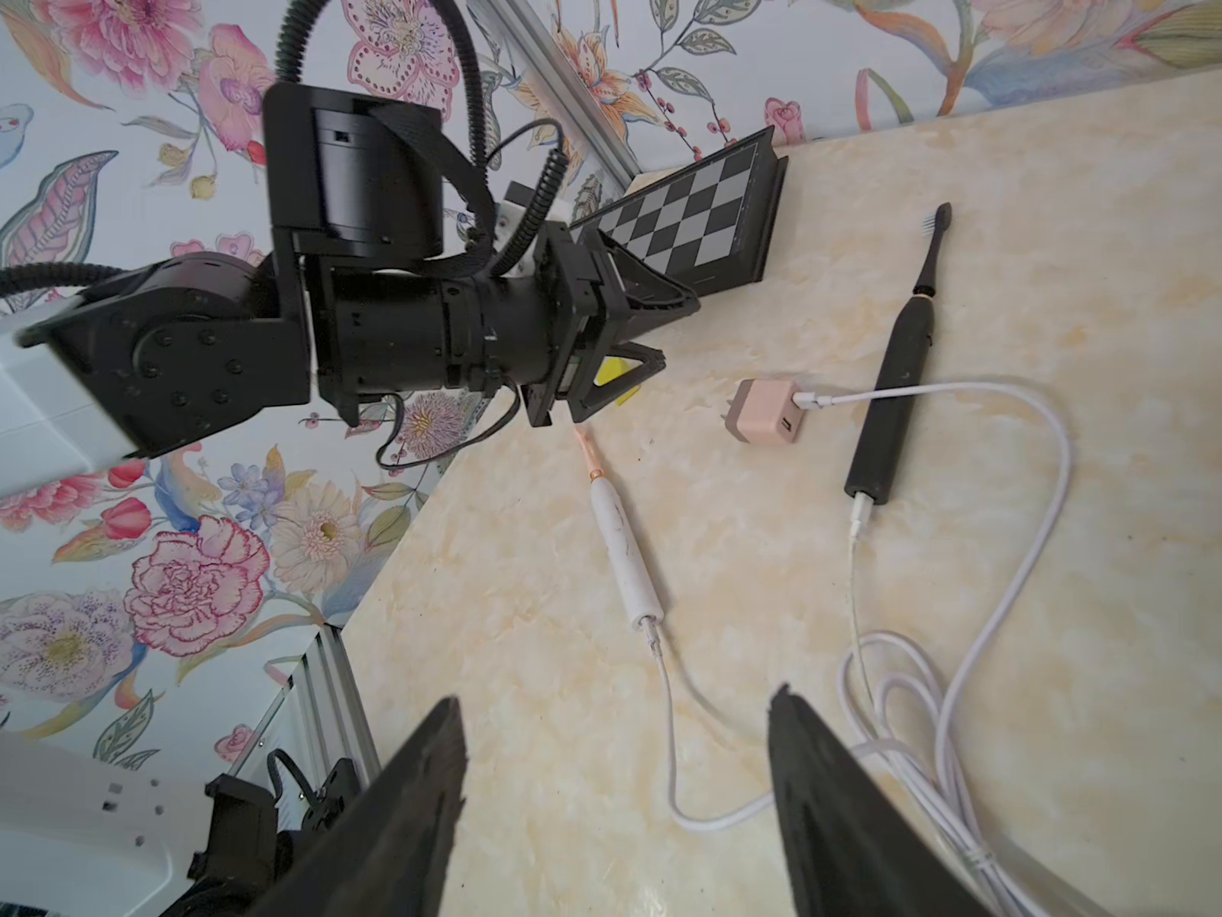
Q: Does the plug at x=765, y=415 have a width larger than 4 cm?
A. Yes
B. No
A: A.
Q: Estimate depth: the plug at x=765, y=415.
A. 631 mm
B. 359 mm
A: B.
